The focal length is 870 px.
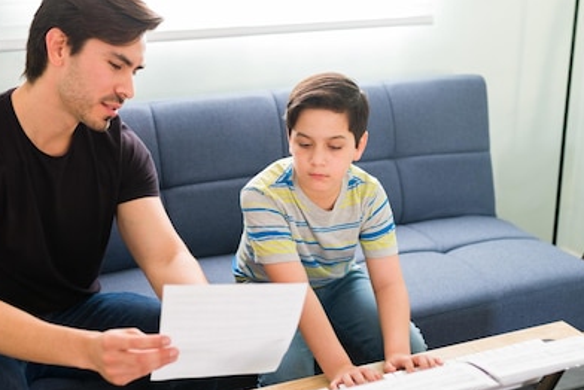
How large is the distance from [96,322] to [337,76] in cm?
78

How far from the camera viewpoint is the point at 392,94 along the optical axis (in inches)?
114

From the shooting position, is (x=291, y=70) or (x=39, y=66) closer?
(x=39, y=66)

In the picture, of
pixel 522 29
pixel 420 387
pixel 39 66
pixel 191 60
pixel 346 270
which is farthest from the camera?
pixel 522 29

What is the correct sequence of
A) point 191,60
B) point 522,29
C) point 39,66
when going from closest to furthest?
point 39,66
point 191,60
point 522,29

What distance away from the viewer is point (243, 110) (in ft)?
8.74

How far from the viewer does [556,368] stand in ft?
4.56

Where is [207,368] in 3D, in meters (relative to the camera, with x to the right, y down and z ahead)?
(-0.15, 0.30, 1.51)

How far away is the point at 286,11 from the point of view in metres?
2.89

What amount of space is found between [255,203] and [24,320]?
1.94 feet

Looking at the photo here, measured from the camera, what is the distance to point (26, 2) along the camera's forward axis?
2.53 m

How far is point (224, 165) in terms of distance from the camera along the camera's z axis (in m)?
2.62

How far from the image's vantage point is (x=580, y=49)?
346cm

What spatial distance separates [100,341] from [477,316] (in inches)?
49.0

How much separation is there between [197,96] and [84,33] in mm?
1100

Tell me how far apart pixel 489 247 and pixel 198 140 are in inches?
37.1

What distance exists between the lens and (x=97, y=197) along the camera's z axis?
1.91 metres

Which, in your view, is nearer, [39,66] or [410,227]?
[39,66]

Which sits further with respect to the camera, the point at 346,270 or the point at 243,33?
the point at 243,33

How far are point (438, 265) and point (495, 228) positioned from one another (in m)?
0.41

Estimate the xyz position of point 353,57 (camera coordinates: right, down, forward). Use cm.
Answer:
(21, -47, 305)

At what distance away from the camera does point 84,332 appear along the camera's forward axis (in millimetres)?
1532

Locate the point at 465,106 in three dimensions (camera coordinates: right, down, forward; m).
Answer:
(0.58, -0.30, 2.99)
